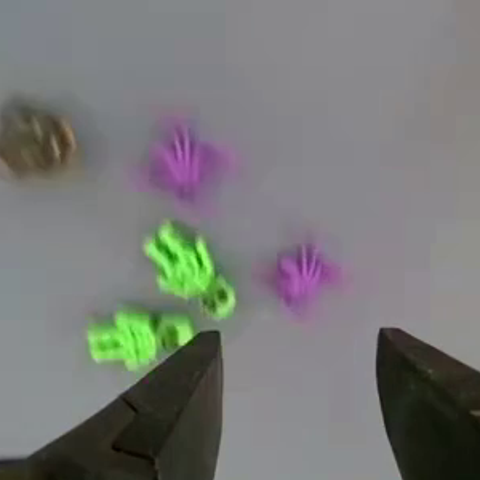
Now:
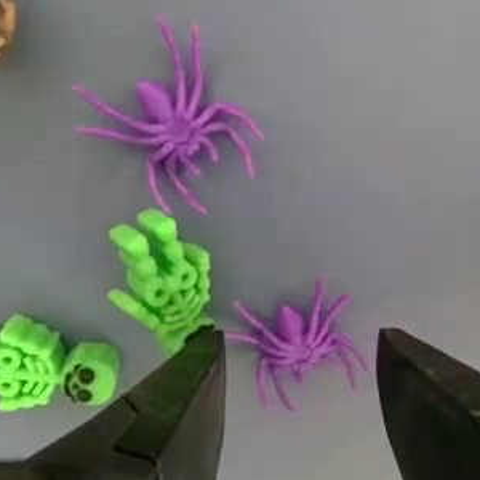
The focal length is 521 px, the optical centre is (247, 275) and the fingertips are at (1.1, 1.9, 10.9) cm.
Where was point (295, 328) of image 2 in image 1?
[293, 270]
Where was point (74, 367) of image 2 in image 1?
[164, 329]
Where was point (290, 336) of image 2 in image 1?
[290, 276]
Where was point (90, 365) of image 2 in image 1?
[172, 326]
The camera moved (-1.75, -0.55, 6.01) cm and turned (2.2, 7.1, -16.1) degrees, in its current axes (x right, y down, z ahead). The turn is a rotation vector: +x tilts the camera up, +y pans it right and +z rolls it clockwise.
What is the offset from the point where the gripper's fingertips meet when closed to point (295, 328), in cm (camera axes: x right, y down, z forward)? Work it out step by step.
Match in image 1: (293, 270)
Lens distortion: small
Corrected for the turn = (293, 270) rotated by (-2.2, -7.1, 16.1) degrees = (226, 294)
Parallax in x = 226 - 295 = -69 px
Pixels from centre = 226 - 247 = -21 px
Depth = (focal length * move right - pixels from centre * move ahead) / parallax = (521 * (-1.75) - (-21) * 6.01) / (-69) = (-911.75 - (-126.21)) / (-69) = -785.54 / (-69) = 11.4 cm
Right of the camera = (x - centre x) * depth / focal length = (295 - 247) * 11.4 / 521 = 1.1 cm
Down from the camera = (y - centre y) * depth / focal length = (328 - 275) * 11.4 / 521 = 1.2 cm
From the fingertips = (right, down, depth) - fingertips = (1.1, 1.2, 11.4) - (1.1, 1.9, 10.9) = (0.0, -0.7, 0.5) cm
Between the fingers? maybe
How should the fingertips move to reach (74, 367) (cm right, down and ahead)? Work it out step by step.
Match in image 1: (164, 329)
Lens distortion: small
Corrected for the turn = (164, 329) rotated by (-2.2, -7.1, 16.1) degrees = (81, 316)
Parallax in y = 316 - 367 = -51 px
Pixels from centre = 316 - 275 = 41 px
Depth = (focal length * move down - pixels from centre * move ahead) / parallax = (521 * (-0.55) - 41 * 6.01) / (-51) = (-286.55 - 246.41) / (-51) = -532.96 / (-51) = 10.5 cm
Right of the camera = (x - centre x) * depth / focal length = (74 - 247) * 10.5 / 521 = -3.5 cm
Down from the camera = (y - centre y) * depth / focal length = (367 - 275) * 10.5 / 521 = 1.9 cm
From the fingertips = (right, down, depth) - fingertips = (-3.5, 1.9, 10.5) - (1.1, 1.9, 10.9) = (-4.6, 0.0, -0.4) cm
Between the fingers? maybe
